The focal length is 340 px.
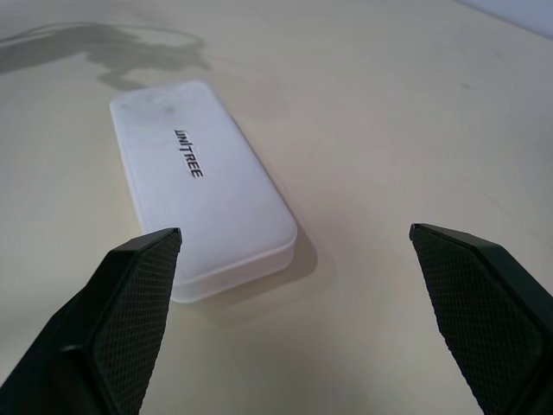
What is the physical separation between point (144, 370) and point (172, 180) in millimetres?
142

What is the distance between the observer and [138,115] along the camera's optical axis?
9.55 inches

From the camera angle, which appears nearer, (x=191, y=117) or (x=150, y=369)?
(x=150, y=369)

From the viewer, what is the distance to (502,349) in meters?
0.064

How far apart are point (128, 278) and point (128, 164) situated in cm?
16.1

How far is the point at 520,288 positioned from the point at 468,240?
1.6 cm

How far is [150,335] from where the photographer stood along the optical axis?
0.254ft

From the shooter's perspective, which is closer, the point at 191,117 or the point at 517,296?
the point at 517,296

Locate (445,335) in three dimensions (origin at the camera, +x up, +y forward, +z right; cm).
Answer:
(-3.2, 8.3, 4.3)

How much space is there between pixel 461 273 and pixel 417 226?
2.6 cm

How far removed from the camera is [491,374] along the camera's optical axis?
2.63 inches

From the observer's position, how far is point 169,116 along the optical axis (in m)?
0.243

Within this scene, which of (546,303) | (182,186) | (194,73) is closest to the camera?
(546,303)

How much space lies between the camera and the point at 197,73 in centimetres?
34.9

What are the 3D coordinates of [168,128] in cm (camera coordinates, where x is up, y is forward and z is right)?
(5.4, 23.4, -7.0)

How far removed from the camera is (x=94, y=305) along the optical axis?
2.40 inches

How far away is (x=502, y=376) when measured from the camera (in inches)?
2.51

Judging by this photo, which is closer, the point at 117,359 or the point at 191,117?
the point at 117,359

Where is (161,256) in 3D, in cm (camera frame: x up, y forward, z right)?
(-1.3, 8.7, -2.8)

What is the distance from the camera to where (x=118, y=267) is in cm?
7.0

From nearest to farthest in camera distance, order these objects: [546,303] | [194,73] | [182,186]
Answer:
[546,303], [182,186], [194,73]

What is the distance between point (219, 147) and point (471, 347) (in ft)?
0.603

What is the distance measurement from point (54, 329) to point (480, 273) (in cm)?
8.1
